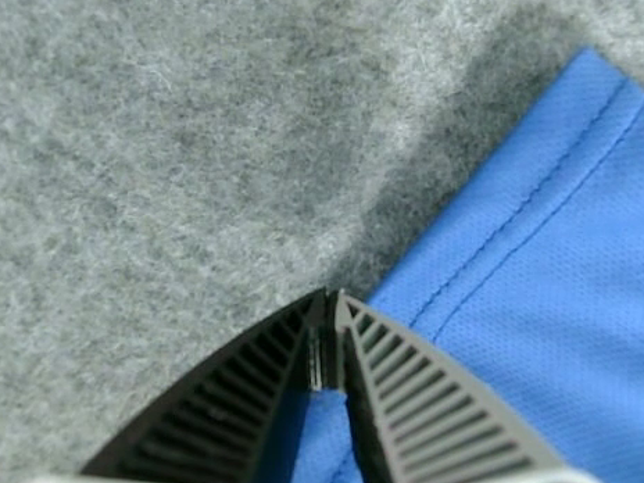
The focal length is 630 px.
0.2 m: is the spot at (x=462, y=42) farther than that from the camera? nope
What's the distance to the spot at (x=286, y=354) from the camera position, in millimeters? It's 111 mm away.
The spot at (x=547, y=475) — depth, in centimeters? The depth is 7.9 cm.
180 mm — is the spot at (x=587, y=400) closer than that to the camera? yep
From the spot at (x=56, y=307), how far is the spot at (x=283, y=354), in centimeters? About 7.5 cm, straight-line.
